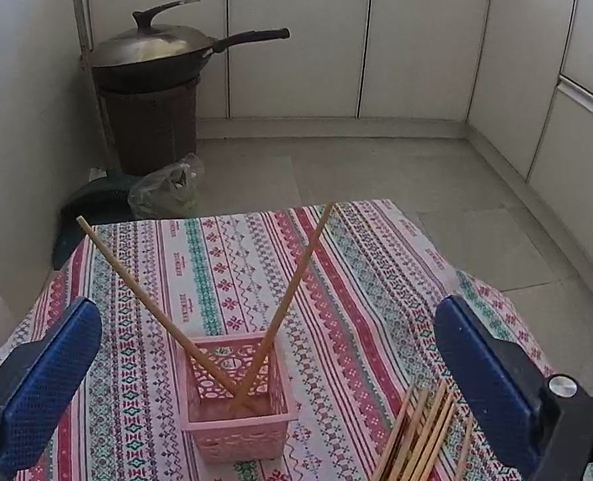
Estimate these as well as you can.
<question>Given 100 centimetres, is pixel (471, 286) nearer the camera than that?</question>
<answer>Yep.</answer>
